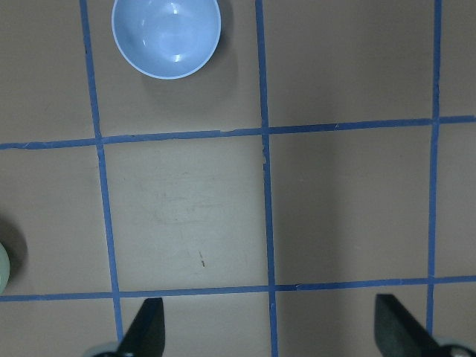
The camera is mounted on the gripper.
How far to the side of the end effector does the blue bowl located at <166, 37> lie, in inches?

left by 4.6 in

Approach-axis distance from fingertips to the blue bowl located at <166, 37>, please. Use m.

about 0.335 m

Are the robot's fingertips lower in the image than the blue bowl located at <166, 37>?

yes

